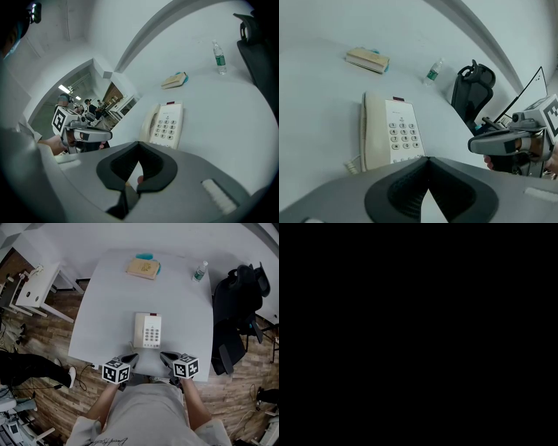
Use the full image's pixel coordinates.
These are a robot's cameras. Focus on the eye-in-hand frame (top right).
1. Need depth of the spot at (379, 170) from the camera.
Looks like 7.9 cm.
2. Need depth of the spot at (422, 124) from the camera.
Looks like 39.1 cm.
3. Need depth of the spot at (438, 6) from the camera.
Looks like 62.2 cm.
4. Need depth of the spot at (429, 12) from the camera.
Looks like 64.2 cm.
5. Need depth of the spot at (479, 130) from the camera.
Looks like 99.1 cm.
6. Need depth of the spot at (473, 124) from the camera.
Looks like 106.0 cm.
